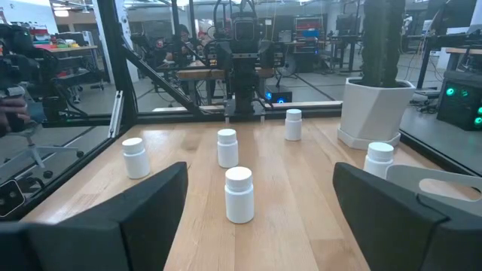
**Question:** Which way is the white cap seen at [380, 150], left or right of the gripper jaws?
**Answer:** right

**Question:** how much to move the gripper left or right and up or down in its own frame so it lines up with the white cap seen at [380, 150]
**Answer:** 0.211 meters right and 0.101 meters down

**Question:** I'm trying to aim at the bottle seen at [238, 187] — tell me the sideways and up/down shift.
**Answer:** 0.013 meters left and 0.123 meters down

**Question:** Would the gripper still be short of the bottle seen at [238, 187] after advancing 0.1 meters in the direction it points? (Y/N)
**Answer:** Y

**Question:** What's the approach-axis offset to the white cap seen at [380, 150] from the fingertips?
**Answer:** about 0.255 meters

